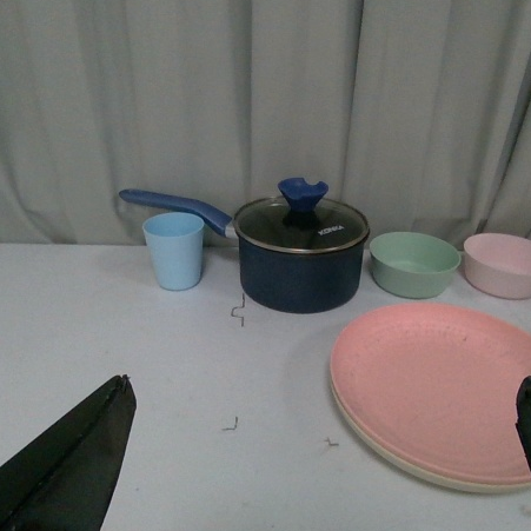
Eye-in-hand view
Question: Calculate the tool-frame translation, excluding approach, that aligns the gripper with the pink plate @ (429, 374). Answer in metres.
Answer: right 0.148 m, then down 0.246 m

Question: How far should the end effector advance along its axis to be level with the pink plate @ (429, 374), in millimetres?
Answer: about 282 mm

